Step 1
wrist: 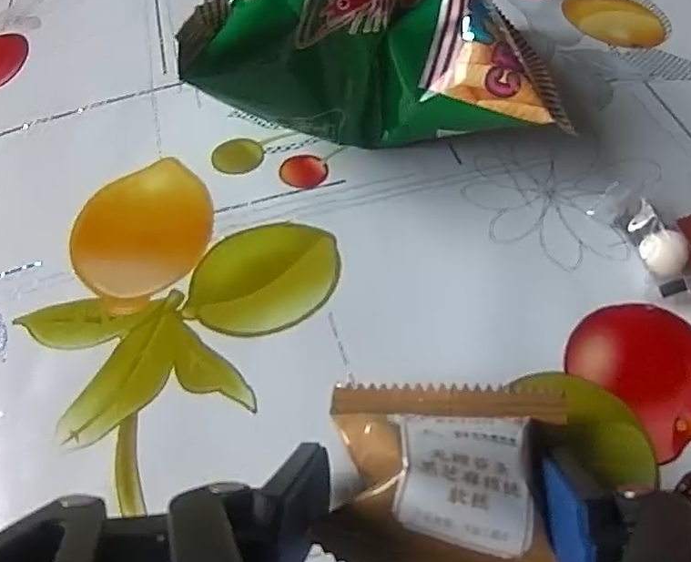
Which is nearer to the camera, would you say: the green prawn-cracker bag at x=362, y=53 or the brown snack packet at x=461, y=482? the brown snack packet
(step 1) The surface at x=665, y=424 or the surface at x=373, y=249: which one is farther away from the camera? the surface at x=373, y=249
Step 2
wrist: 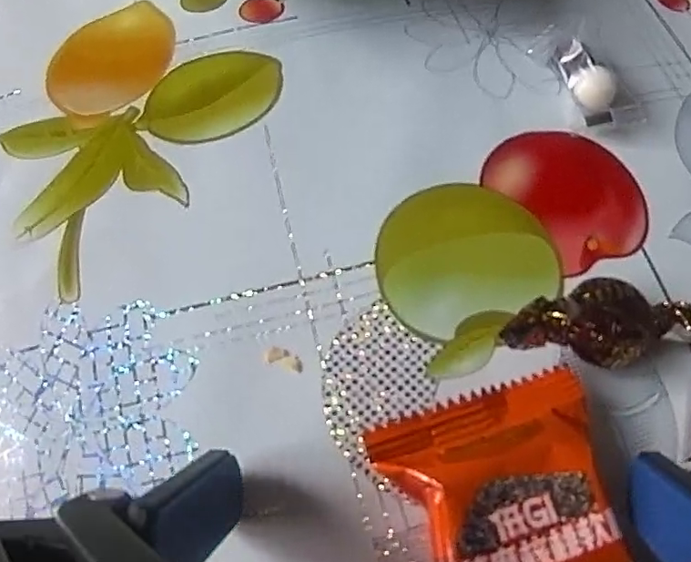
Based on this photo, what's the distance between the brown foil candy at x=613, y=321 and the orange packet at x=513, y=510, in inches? 2.3 in
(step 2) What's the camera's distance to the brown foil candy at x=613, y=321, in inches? 6.4 in
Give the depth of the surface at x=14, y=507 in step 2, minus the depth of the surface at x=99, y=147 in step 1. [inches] -3.7 in
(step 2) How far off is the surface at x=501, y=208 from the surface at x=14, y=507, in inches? 6.5 in
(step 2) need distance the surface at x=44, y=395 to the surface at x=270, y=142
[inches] 4.1 in
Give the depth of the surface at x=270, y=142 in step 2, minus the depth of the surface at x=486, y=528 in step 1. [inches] 3.6 in
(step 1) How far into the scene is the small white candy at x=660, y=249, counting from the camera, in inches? 7.9 in
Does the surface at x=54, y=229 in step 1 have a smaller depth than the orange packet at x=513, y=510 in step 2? no
